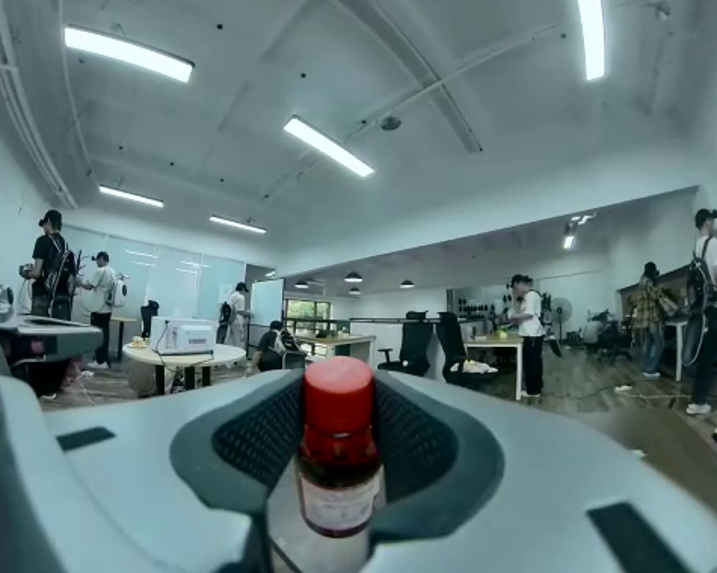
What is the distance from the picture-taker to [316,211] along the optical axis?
17.316 ft

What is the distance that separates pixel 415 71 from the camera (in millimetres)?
1705

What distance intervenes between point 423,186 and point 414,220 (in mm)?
594

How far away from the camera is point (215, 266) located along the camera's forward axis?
15.964 ft

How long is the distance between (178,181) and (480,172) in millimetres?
5667

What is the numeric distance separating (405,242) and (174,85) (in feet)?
12.993

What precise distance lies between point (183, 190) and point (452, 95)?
5.481m

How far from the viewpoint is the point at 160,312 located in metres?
3.943

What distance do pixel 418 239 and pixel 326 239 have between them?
7.397 feet

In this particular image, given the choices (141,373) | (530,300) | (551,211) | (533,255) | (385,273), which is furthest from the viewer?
(385,273)

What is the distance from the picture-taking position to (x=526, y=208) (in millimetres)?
2411

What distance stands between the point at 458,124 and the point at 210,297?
579.7 cm

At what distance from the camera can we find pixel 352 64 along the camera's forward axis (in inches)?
68.87

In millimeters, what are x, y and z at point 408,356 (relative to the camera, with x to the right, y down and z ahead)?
(672, 951, 3030)

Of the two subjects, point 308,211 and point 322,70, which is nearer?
point 322,70

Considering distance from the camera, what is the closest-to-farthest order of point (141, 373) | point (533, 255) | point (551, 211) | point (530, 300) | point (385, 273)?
point (141, 373)
point (551, 211)
point (530, 300)
point (533, 255)
point (385, 273)

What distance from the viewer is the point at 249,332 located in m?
4.565

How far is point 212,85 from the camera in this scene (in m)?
1.790

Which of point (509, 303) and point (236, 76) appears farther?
point (509, 303)

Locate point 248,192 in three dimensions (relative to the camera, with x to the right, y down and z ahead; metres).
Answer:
(-2.412, -2.042, 4.394)

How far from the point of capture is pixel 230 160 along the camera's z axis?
331.1 cm

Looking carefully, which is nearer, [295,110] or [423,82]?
[423,82]

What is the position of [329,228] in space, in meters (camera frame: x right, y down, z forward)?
(-0.632, -1.286, 4.903)
